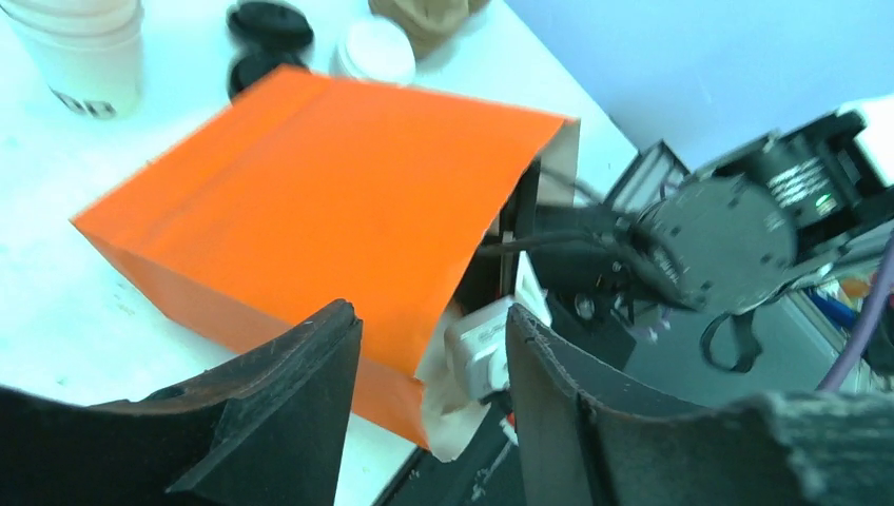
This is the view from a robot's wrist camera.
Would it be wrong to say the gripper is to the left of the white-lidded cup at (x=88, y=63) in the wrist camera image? Yes.
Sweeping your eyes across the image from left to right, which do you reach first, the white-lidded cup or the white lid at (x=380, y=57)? The white-lidded cup.
